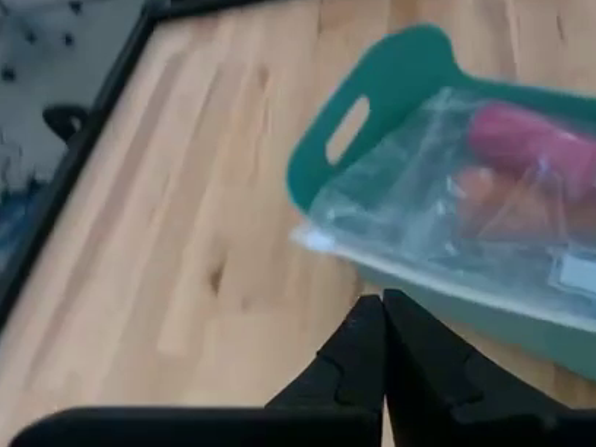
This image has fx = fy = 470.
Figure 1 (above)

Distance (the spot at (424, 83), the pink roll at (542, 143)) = 11 centimetres
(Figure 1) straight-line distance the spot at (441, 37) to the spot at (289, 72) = 26 centimetres
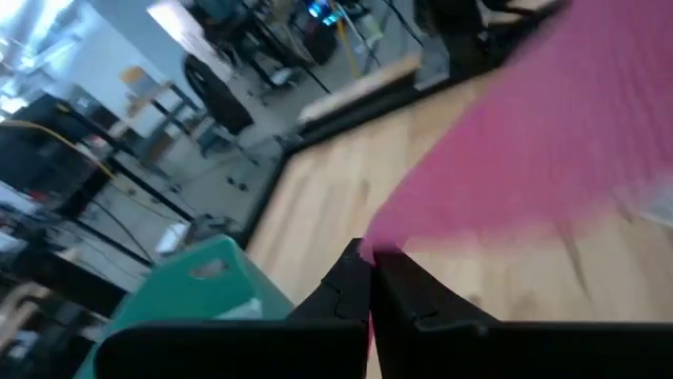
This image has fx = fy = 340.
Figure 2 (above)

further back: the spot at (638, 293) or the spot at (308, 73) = The spot at (308, 73)
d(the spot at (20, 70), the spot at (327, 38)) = 325 centimetres
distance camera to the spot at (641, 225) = 23 centimetres
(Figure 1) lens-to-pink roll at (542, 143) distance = 30 centimetres
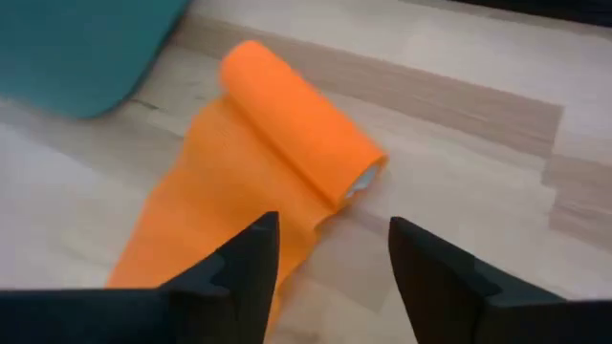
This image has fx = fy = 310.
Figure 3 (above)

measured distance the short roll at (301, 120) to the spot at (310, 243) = 6 centimetres
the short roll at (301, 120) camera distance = 15 centimetres
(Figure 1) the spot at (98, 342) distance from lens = 43 centimetres
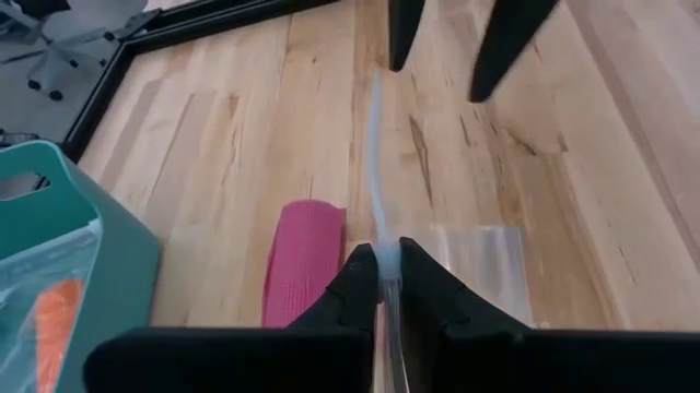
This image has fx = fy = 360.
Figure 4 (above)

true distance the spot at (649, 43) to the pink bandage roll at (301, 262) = 34 centimetres
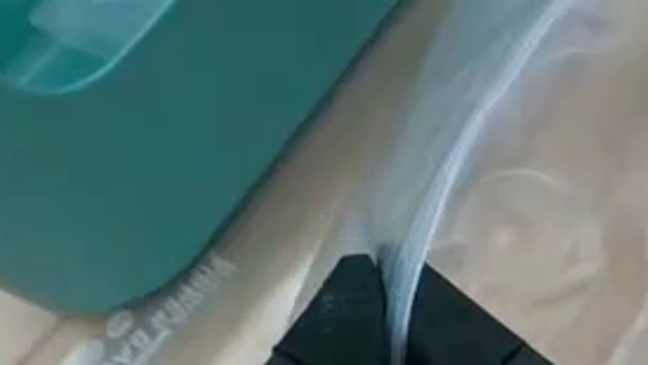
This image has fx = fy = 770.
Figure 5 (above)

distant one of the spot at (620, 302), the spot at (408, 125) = The spot at (408, 125)
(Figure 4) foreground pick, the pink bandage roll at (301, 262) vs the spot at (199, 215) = The pink bandage roll at (301, 262)
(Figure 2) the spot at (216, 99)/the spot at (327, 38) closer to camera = The spot at (216, 99)
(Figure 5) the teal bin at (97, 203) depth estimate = 18 centimetres
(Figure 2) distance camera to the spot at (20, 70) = 346 centimetres
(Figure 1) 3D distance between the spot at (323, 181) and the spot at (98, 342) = 26 centimetres
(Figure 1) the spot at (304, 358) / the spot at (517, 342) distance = 15 centimetres
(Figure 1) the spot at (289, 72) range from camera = 57 centimetres
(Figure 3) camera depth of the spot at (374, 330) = 14 centimetres
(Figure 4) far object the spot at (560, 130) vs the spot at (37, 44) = The spot at (37, 44)
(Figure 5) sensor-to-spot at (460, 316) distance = 8 centimetres
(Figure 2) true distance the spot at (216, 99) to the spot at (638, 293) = 286 centimetres
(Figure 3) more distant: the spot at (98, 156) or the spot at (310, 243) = The spot at (98, 156)
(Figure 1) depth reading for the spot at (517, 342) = 29 centimetres
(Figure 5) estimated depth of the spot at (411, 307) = 9 centimetres
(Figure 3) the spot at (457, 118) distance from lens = 16 centimetres
